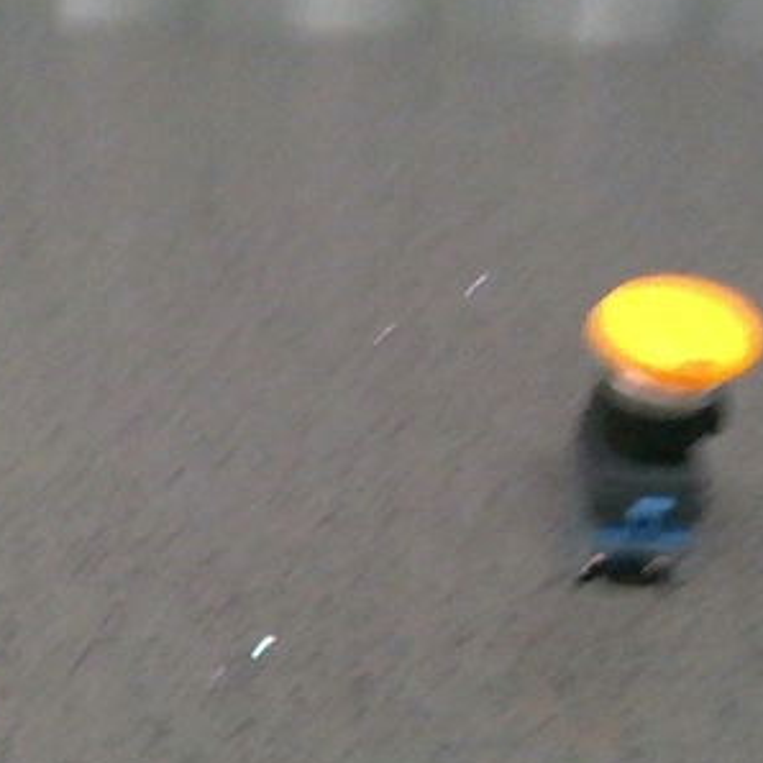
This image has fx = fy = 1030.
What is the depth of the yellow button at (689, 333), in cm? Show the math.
Actual size ≈ 4.0 cm
Edges: (596, 306), (761, 355)
Size in the image = √((761 - 596)² + (355 - 306)²) = 172 px
Distance = focal length × actual size / size in the image = 1030 × 4.0 / 172 = 24.0 cm
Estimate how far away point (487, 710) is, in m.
0.256
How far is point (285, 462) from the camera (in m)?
0.335
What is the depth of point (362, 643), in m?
0.273
